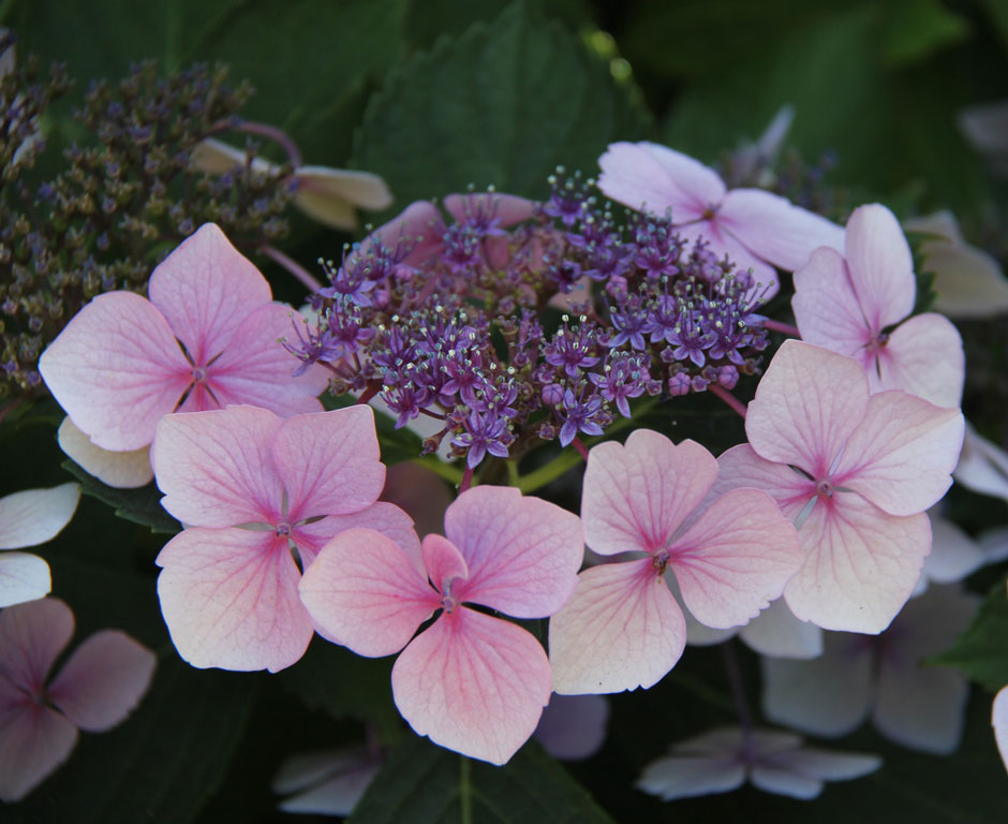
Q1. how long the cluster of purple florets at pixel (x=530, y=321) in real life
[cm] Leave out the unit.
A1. 6.3

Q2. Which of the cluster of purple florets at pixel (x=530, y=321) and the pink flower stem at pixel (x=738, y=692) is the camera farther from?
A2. pink flower stem

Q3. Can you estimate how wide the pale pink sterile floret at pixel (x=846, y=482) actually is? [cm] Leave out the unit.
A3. 3.9

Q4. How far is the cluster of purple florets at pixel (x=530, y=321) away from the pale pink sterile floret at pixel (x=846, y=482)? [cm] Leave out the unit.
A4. 4.8

